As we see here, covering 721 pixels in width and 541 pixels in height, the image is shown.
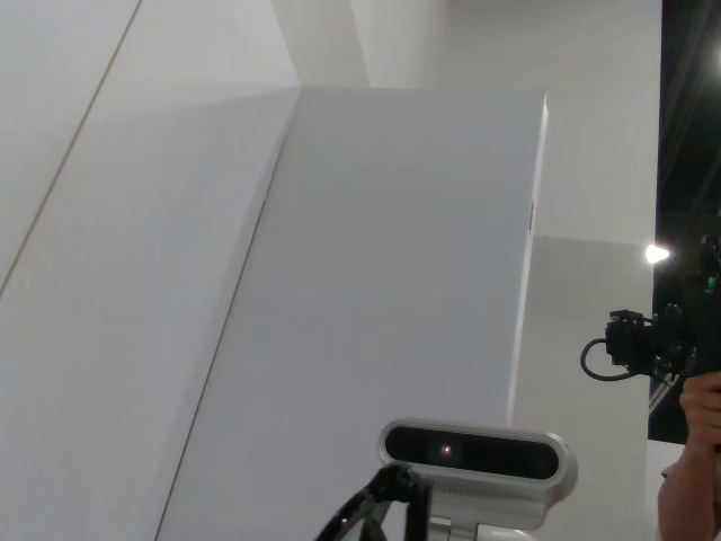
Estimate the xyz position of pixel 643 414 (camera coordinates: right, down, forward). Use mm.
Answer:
(741, 359, 1767)

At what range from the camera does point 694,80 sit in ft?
12.696

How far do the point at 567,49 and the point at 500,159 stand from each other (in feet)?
5.417

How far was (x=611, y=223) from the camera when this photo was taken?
6.714ft

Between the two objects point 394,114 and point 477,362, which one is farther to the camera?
point 394,114

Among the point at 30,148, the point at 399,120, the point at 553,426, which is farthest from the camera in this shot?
the point at 553,426

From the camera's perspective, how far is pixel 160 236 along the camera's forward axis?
0.758 meters

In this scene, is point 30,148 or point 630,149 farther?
point 630,149

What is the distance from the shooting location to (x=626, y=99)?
225.9cm

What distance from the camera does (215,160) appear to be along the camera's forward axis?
86.2 centimetres

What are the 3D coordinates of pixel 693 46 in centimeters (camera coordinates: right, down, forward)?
(182.3, -121.7, 371.1)

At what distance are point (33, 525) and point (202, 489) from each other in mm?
249

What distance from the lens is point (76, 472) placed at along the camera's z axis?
66.0 cm

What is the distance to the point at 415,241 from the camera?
94.6 centimetres

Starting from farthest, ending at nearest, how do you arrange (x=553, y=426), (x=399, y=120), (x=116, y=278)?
1. (x=553, y=426)
2. (x=399, y=120)
3. (x=116, y=278)

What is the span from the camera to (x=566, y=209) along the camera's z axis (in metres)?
2.100

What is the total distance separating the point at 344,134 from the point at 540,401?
1.084 meters

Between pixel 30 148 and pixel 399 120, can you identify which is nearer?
pixel 30 148

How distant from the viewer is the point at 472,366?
85.0 cm

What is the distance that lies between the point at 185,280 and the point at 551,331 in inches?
52.89

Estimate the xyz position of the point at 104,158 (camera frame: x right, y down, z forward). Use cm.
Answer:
(-23.3, -10.8, 64.8)

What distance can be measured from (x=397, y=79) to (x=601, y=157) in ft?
2.407

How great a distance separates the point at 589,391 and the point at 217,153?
1.325 m
